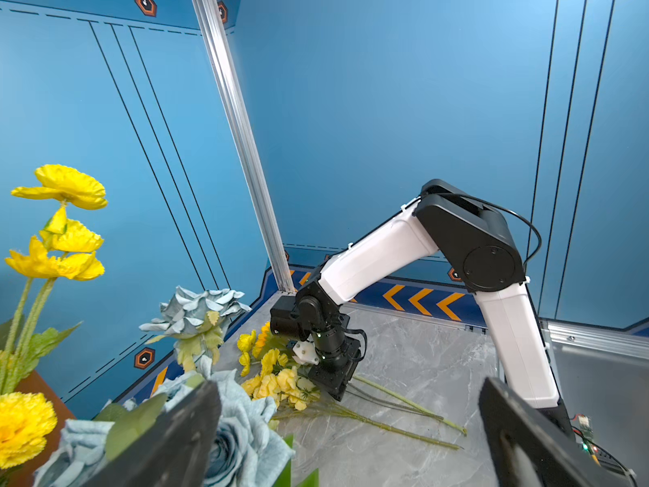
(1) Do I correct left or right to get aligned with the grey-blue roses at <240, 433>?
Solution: left
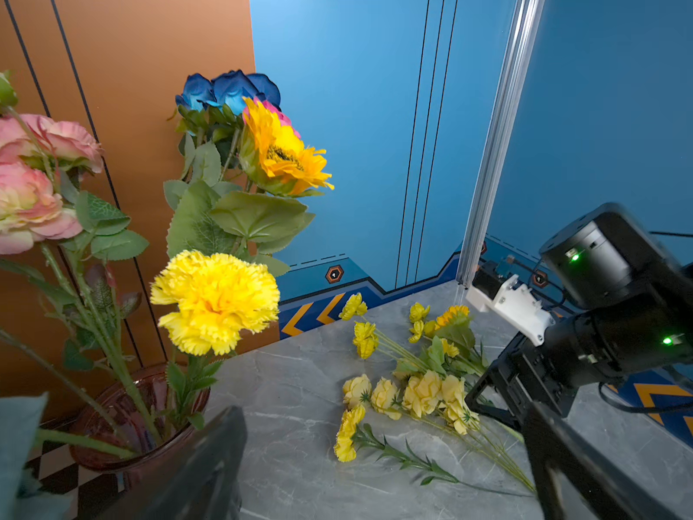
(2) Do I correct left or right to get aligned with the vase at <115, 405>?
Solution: left
